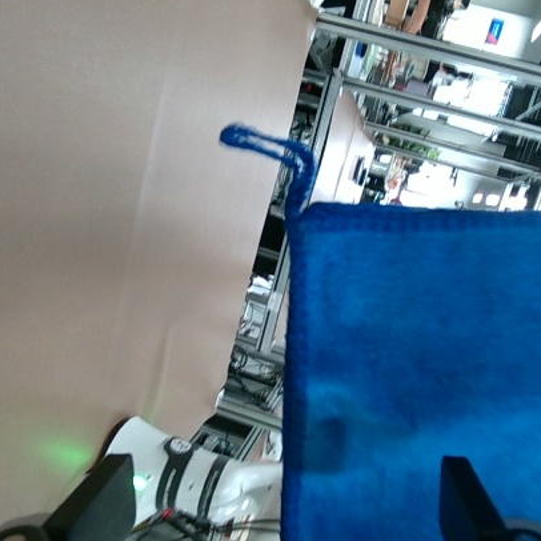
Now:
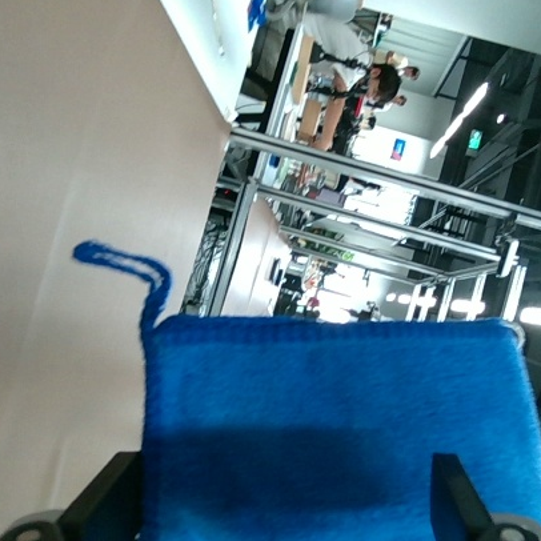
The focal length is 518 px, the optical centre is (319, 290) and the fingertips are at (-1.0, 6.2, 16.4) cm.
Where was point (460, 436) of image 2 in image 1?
out of view
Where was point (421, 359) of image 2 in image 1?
out of view
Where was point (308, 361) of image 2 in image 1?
[449, 251]
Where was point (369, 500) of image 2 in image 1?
[507, 389]
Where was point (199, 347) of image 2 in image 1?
[341, 234]
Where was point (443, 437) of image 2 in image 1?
out of view
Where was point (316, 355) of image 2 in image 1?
[457, 244]
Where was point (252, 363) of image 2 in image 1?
[392, 252]
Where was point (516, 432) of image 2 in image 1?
out of view
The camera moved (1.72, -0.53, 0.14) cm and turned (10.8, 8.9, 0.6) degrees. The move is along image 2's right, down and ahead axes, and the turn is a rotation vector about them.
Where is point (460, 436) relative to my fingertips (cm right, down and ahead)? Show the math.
Match in image 1: out of view, so can't triangulate
Estimated depth ~ 15.8 cm
Right of the camera = (x - centre x) * depth / focal length = (460 - 319) * 15.8 / 518 = 4.3 cm
Down from the camera = (y - centre y) * depth / focal length = (436 - 290) * 15.8 / 518 = 4.5 cm
From the fingertips = (right, down, depth) - fingertips = (4.3, 4.5, 15.8) - (-1.0, 6.2, 16.4) = (5.3, -1.7, -0.6) cm
Between the fingers? no
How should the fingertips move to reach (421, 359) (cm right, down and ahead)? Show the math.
Match in image 1: out of view, so can't triangulate
Estimated depth ~ 16.3 cm
Right of the camera = (x - centre x) * depth / focal length = (421 - 319) * 16.3 / 518 = 3.2 cm
Down from the camera = (y - centre y) * depth / focal length = (359 - 290) * 16.3 / 518 = 2.2 cm
From the fingertips = (right, down, depth) - fingertips = (3.2, 2.2, 16.3) - (-1.0, 6.2, 16.4) = (4.2, -4.0, -0.1) cm
Between the fingers? no
